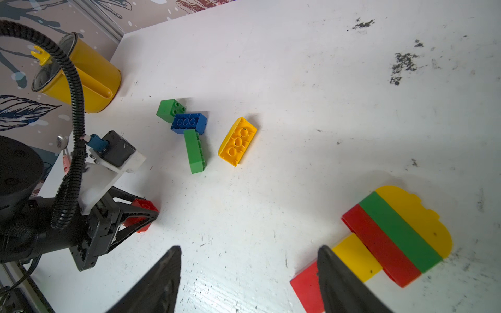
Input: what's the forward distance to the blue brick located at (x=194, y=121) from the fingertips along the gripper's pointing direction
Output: Around 25.3 centimeters
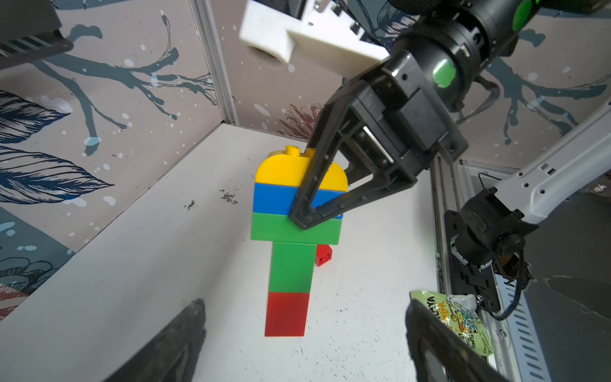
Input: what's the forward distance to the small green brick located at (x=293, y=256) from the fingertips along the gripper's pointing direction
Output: Around 5.5 centimeters
